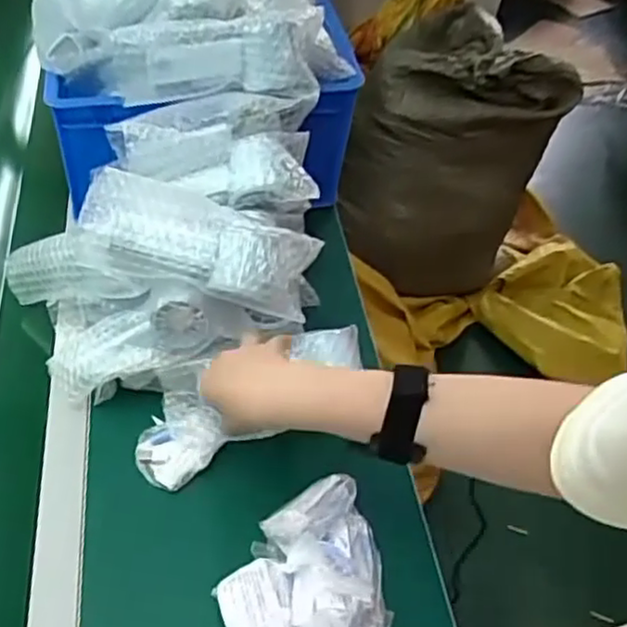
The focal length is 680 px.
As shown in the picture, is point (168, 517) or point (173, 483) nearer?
point (173, 483)

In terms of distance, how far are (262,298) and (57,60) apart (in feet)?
1.239

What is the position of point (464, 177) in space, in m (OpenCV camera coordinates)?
(0.327, -0.298, 1.722)

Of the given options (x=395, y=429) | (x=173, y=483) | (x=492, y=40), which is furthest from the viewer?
(x=492, y=40)

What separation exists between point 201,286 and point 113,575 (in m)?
0.354

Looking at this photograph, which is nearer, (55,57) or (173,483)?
(173,483)

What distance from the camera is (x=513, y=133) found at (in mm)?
1679

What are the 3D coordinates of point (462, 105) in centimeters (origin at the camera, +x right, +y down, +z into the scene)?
(29.1, -42.1, 158.2)

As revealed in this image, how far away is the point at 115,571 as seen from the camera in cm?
71.0

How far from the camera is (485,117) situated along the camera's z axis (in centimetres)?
160.7

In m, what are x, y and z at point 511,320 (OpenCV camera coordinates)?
(0.468, 0.032, 1.816)

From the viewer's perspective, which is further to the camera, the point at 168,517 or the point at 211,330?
the point at 168,517

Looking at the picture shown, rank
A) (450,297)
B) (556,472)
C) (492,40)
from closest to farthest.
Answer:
(556,472)
(492,40)
(450,297)

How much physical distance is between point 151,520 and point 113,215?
34.8cm

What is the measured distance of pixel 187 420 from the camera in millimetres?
627

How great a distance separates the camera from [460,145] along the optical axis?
64.56 inches

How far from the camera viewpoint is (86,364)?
2.052ft

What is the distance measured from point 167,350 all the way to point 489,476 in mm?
309

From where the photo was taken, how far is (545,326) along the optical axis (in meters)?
1.812

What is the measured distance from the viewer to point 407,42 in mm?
1644

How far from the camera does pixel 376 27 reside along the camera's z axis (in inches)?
70.11

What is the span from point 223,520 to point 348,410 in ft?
1.127

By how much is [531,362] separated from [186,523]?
1.234 m
